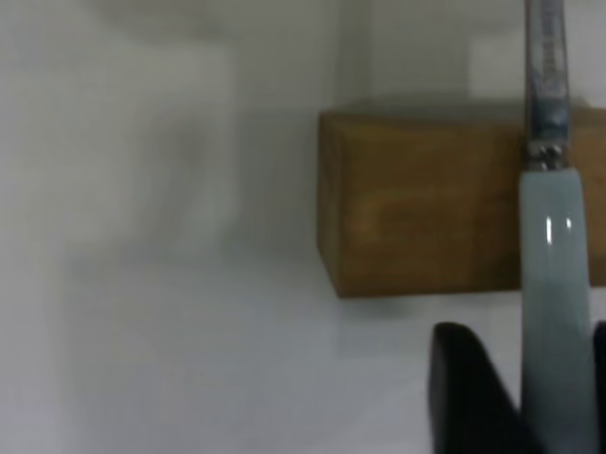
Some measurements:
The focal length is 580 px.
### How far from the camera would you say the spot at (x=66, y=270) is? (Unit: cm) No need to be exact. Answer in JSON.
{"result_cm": 14}

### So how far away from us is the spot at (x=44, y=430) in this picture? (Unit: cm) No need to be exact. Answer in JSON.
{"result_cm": 16}

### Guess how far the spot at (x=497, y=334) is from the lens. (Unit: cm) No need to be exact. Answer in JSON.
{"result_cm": 16}

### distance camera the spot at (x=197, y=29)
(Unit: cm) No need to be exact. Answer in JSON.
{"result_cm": 13}

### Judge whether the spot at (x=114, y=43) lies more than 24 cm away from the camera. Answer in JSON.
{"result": false}

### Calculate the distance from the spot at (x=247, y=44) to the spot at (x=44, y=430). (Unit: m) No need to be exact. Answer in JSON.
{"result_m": 0.11}

